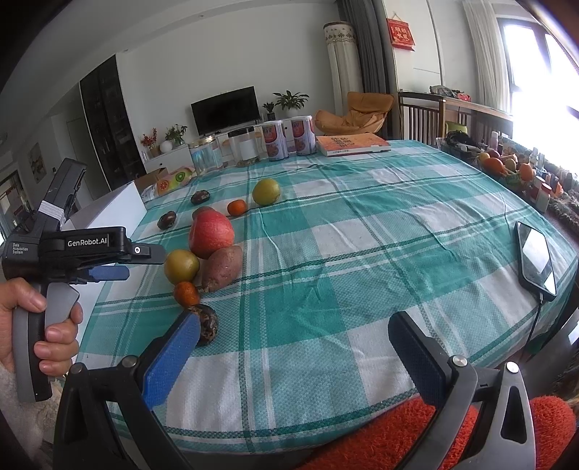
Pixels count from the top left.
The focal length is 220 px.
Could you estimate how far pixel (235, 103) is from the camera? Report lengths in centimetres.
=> Approximately 237.3 cm.
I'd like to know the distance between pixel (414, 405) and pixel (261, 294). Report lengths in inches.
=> Straight line: 7.4 in.
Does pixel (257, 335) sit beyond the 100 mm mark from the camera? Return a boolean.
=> True
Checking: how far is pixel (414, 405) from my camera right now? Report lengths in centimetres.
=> That's 11.7 cm.
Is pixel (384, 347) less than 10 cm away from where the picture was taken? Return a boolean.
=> False
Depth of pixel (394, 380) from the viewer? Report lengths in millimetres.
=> 143 mm.
